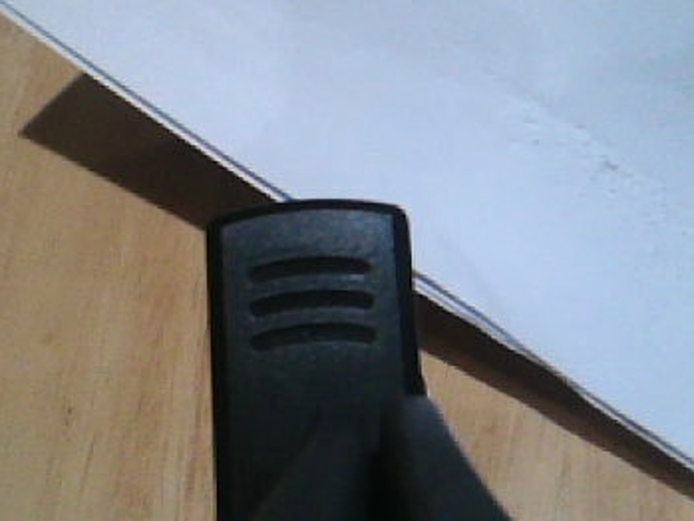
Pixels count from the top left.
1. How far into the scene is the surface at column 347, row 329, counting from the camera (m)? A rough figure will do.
Looks like 0.15 m.
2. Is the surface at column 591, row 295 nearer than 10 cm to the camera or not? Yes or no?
No
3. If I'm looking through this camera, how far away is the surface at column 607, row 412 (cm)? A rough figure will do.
Maybe 23 cm.
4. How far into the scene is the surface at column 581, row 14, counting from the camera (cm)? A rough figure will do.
26 cm or so.
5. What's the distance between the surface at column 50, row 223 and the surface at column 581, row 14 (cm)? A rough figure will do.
It comes to 15 cm.
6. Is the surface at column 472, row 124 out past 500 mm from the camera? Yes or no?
No
